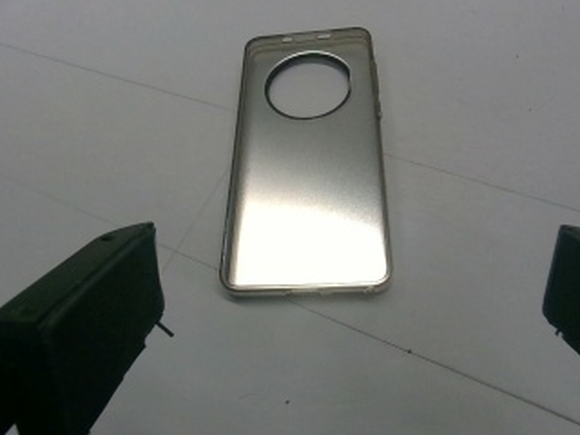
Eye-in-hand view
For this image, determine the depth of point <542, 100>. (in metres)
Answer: About 0.212 m from the camera.
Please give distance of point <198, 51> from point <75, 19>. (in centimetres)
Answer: About 11.8 cm apart.
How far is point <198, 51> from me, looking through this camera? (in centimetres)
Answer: About 27.6 cm from the camera.
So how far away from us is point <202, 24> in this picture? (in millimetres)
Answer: Roughly 290 mm from the viewpoint.
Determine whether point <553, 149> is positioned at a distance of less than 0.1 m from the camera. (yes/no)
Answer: no
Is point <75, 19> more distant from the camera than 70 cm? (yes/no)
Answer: no
